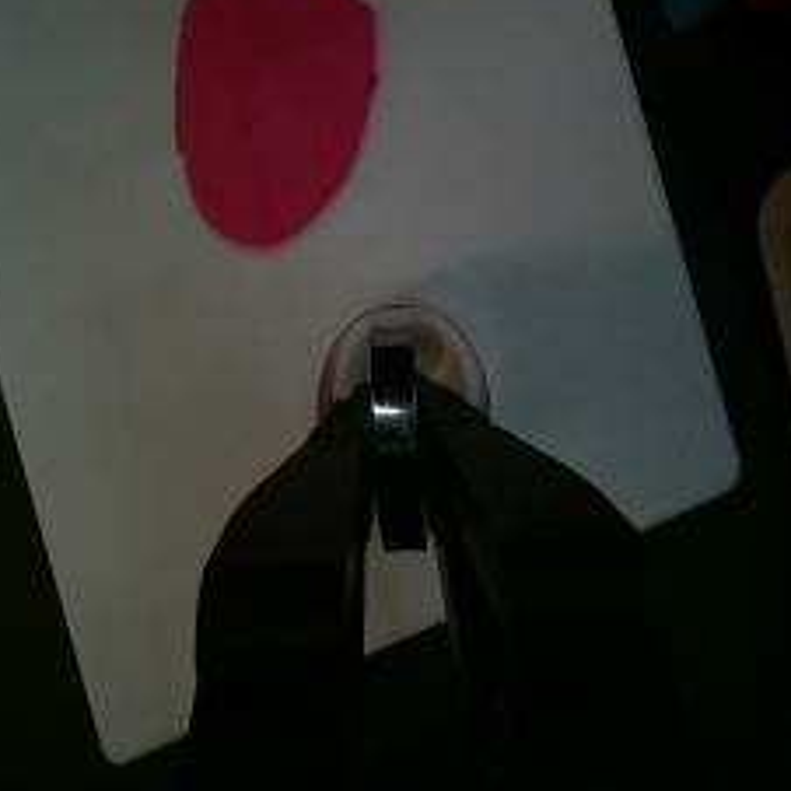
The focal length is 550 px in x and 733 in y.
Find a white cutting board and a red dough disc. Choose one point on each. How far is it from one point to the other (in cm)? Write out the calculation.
White cutting board: pixel (512, 145), depth ≈ 21.3 cm
Red dough disc: pixel (281, 82), depth ≈ 21.2 cm
Gap across the image ≈ 9.2 cm
Depth gap = 21.3 - 21.2 = 0.1 cm
Distance = √(gap across the image² + depth gap²) = √(9.2² + 0.1²) = 9.2 cm
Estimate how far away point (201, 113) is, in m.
0.22
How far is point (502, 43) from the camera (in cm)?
21.4
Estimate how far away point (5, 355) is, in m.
0.23
